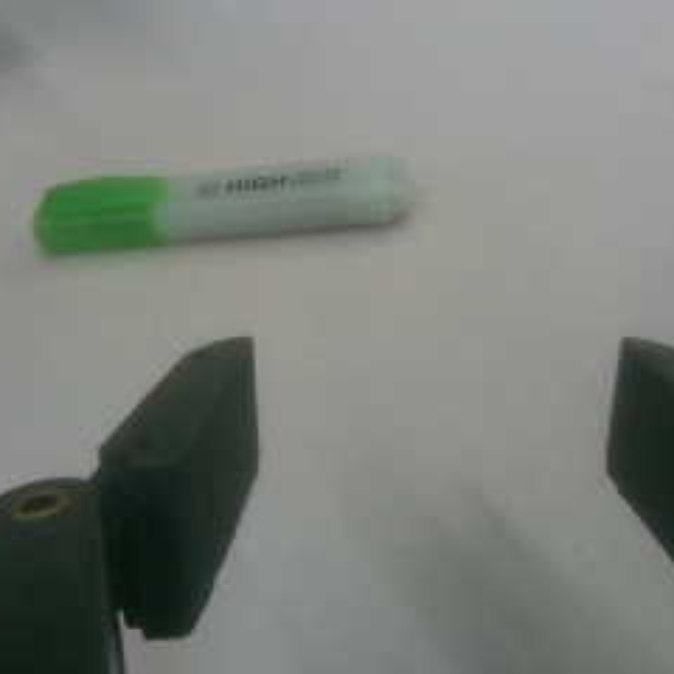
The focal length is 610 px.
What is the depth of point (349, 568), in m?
0.133
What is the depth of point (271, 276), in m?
0.191
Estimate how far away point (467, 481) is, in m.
0.144
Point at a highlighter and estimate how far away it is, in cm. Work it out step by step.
Pixel: (119, 212)
Endpoints: (36, 219), (411, 188)
Size in pixels = sqrt((411 - 36)^2 + (219 - 188)^2) = 376 px
True size: about 12.3 cm
Depth = focal length * true size / size in pixels = 610 * 12.3 / 376 = 20.0 cm
